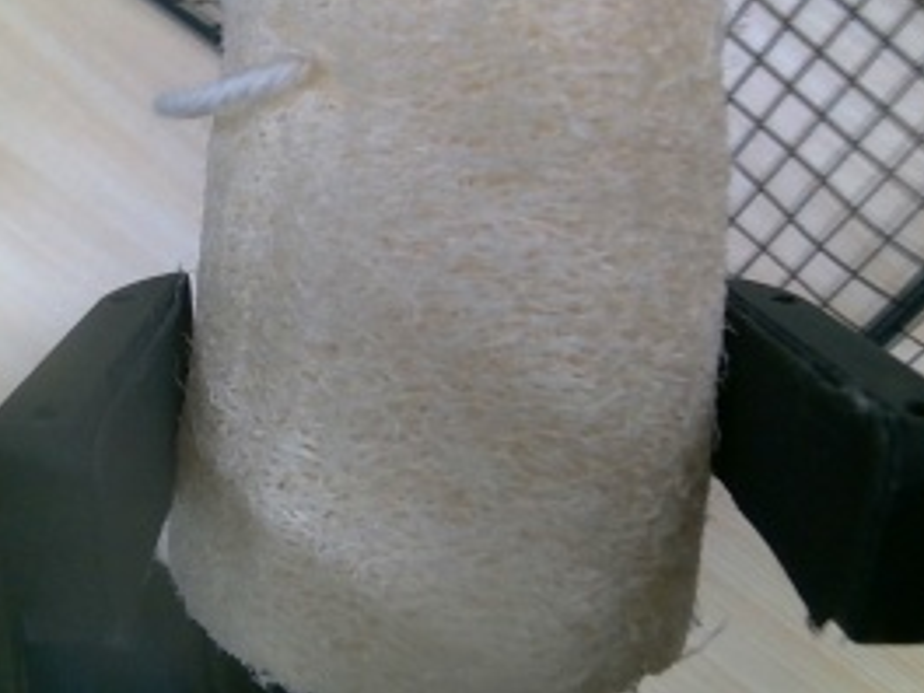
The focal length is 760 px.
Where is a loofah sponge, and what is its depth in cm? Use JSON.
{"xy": [456, 295], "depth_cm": 6.0}
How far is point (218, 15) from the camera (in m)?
0.250
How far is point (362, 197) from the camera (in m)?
0.062
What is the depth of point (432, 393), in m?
0.062
